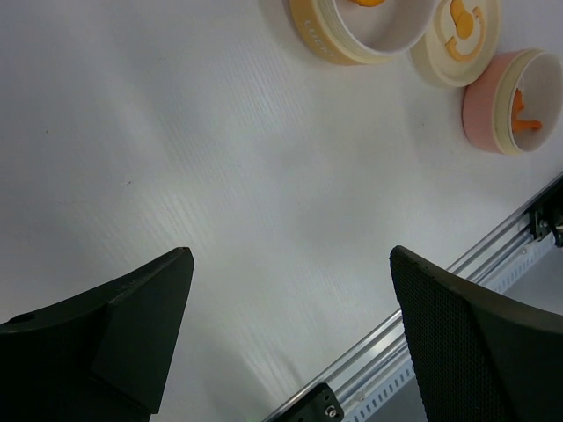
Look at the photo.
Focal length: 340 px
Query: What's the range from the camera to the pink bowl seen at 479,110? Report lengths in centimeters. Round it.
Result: ~38 cm
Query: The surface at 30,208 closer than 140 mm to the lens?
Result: nope
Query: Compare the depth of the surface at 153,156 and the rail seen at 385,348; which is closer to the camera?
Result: the surface at 153,156
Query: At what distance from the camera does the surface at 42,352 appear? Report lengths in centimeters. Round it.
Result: ~6 cm
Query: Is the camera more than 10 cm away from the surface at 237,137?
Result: yep
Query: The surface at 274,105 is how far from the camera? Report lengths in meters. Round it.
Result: ~0.29 m
